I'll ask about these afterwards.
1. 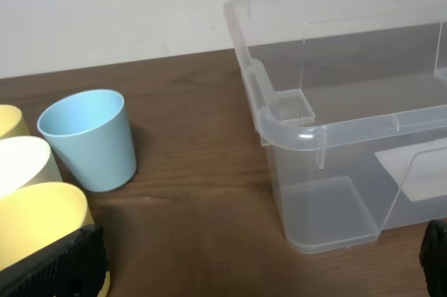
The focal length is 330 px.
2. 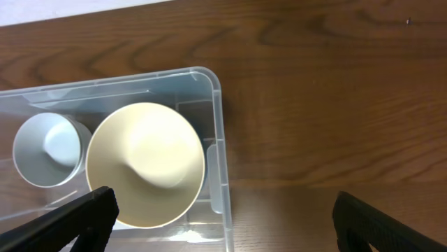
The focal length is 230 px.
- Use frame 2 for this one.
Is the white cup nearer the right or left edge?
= left
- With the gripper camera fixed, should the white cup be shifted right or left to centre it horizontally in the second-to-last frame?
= right
